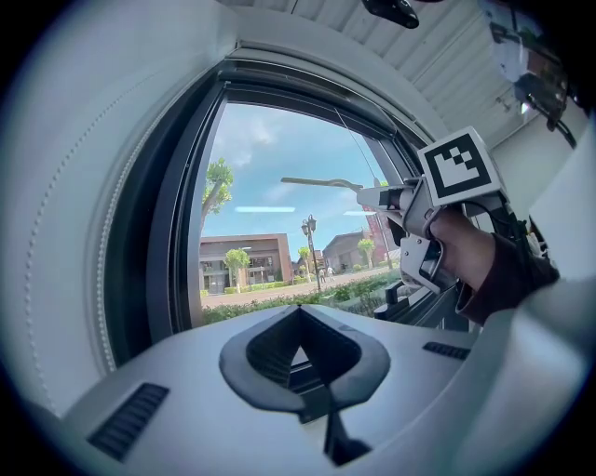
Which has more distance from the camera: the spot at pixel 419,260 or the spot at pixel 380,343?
When the spot at pixel 380,343 and the spot at pixel 419,260 are compared by camera distance, the farther is the spot at pixel 419,260.
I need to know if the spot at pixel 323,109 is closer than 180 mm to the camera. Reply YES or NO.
NO
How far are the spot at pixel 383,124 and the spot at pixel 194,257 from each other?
Between the spot at pixel 383,124 and the spot at pixel 194,257, the distance is 879 mm.
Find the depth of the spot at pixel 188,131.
Seen from the camera, the spot at pixel 188,131 lies at a depth of 184 mm.
